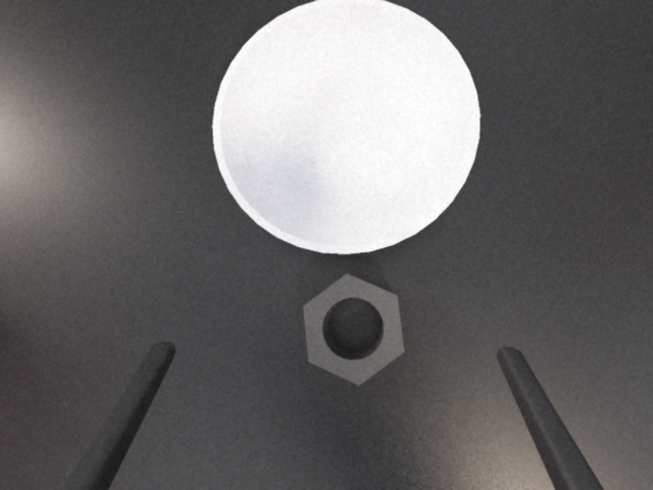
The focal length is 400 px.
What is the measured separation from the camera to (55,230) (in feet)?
0.662

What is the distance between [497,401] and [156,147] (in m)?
0.198

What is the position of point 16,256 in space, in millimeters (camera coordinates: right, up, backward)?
(-150, -6, -202)

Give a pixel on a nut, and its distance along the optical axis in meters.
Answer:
[339,356], 0.159 meters

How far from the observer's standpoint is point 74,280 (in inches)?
7.78

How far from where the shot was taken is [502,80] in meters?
0.184

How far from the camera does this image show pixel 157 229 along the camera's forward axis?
0.196 m

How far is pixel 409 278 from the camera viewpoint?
0.179 metres

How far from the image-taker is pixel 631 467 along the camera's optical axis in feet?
0.524

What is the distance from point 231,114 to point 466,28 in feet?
0.394

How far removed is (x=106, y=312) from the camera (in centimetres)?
19.4

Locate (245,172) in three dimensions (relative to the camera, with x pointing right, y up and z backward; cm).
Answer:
(-3.5, 3.2, -17.6)

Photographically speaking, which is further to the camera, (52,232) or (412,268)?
(52,232)

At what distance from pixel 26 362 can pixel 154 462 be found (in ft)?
0.256

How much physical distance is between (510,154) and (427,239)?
0.181 feet

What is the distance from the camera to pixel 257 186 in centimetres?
17.7

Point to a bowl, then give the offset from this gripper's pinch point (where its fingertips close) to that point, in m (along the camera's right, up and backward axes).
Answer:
[346, 126], offset (0.007, 0.082, -0.087)
